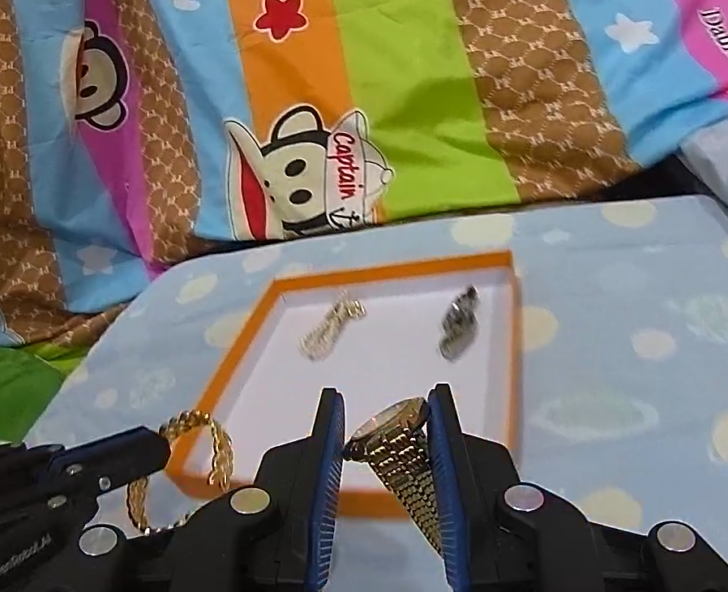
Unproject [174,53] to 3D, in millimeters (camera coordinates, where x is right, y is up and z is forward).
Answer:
(-264, 329, 598)

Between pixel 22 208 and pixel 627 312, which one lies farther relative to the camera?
pixel 22 208

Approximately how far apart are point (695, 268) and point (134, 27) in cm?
79.9

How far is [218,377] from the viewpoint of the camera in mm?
355

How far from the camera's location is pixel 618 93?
18.34 inches

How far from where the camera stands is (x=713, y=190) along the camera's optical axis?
1.221 feet

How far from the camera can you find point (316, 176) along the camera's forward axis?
598 millimetres

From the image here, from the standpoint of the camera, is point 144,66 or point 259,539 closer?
point 259,539

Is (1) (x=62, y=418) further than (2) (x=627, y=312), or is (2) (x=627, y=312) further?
(1) (x=62, y=418)

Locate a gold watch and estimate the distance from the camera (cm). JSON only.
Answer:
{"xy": [408, 457], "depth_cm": 11.9}

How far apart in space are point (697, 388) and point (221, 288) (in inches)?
17.69

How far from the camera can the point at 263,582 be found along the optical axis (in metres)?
0.064

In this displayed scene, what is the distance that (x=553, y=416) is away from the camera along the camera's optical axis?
271 mm

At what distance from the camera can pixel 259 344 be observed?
404 mm

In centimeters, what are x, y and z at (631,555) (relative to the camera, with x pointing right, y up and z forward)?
(4.2, -4.2, 6.5)

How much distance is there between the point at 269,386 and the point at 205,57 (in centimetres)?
45.1

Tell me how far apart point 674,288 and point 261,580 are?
348mm

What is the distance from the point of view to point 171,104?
0.665 meters
